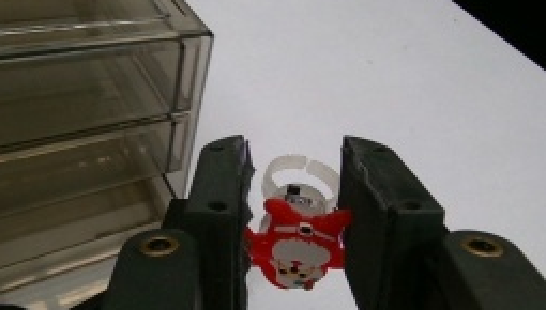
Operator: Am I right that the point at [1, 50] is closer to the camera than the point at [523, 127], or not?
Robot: yes
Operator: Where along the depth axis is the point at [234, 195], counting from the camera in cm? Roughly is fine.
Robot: 9 cm
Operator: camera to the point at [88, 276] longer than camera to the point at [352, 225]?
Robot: yes
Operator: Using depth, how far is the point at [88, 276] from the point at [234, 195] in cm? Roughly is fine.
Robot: 13 cm
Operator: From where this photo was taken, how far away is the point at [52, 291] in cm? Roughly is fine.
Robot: 18 cm
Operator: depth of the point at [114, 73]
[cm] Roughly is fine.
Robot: 14 cm
